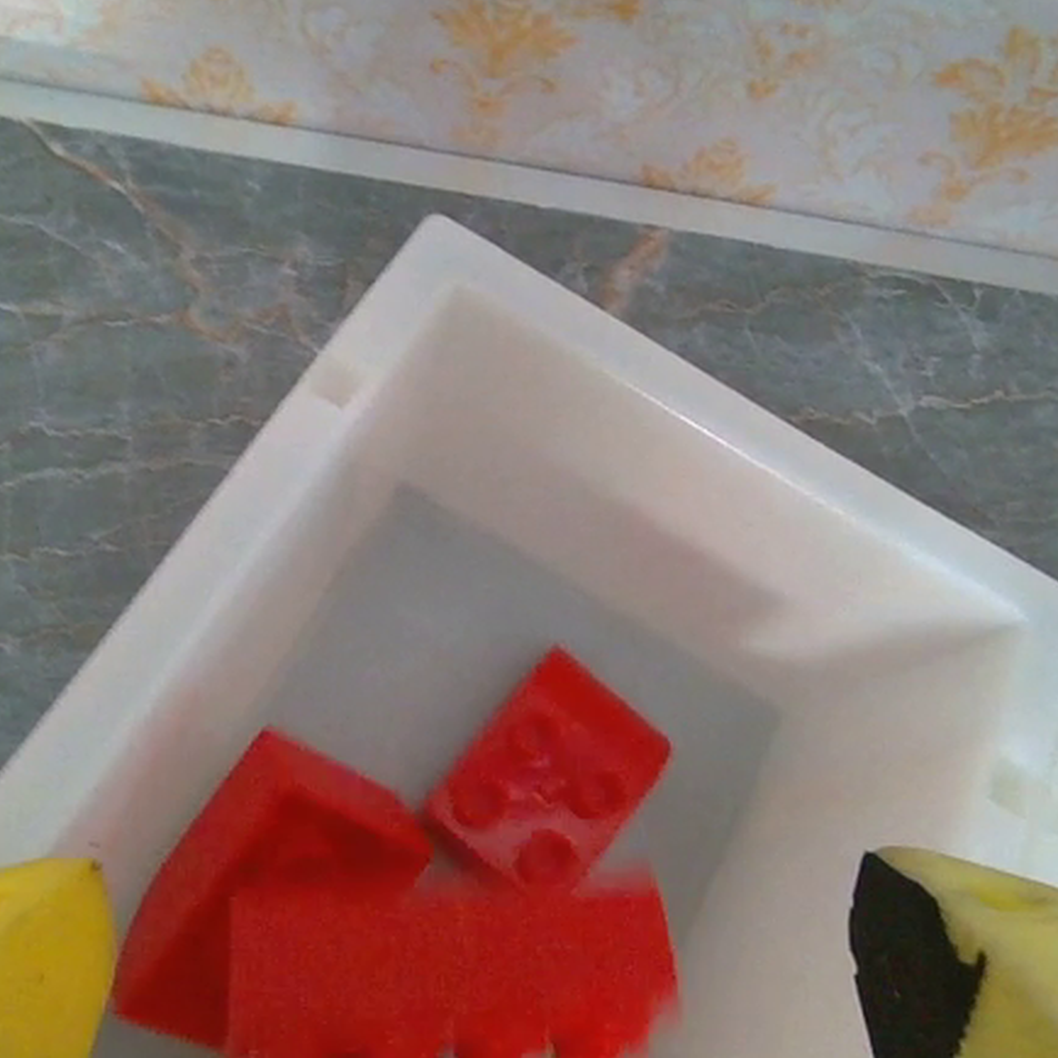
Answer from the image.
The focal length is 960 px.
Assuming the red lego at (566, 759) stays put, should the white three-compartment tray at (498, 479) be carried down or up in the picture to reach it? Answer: Down
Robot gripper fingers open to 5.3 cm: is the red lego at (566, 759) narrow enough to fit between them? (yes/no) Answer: Yes
